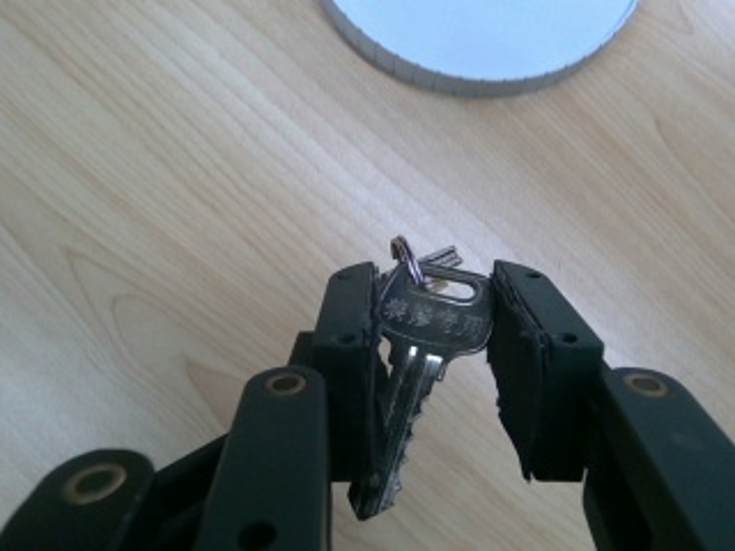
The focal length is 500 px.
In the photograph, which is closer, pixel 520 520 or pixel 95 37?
pixel 520 520

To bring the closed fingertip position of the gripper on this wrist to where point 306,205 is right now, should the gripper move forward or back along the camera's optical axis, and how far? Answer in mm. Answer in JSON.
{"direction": "forward", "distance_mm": 113}

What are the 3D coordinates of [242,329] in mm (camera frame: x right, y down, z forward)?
(-53, 23, 218)

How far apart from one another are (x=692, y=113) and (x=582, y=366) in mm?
227

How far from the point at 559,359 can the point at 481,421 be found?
154 mm

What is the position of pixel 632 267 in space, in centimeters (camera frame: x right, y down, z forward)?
(12.4, -0.4, 22.6)

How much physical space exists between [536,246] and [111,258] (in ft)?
0.618

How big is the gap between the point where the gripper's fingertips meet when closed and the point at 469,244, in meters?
0.119

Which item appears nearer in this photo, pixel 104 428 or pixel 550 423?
pixel 550 423

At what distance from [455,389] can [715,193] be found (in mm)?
157

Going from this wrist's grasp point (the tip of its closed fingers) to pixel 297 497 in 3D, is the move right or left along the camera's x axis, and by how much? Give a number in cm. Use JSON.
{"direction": "left", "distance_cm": 2.2}

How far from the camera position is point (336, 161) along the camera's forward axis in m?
0.228

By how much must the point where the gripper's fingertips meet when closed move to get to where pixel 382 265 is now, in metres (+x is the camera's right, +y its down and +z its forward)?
(-0.007, -0.011, 0.111)

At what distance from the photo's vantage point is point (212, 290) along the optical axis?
220 millimetres

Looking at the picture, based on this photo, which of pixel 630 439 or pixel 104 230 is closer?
pixel 630 439

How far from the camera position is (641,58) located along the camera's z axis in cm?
23.8

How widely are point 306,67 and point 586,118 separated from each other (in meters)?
0.135

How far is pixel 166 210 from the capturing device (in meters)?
0.224

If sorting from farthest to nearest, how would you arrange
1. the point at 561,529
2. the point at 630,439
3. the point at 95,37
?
the point at 95,37 → the point at 561,529 → the point at 630,439

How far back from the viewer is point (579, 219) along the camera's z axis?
228 millimetres

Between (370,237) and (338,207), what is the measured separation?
2.0cm

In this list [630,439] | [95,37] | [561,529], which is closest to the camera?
[630,439]

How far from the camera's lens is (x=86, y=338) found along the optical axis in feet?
0.711

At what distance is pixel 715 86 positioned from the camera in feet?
0.781

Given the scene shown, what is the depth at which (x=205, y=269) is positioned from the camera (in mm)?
221

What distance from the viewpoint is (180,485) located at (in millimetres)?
63

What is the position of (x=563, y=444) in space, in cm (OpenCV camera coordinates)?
(3.1, 2.7, 7.7)
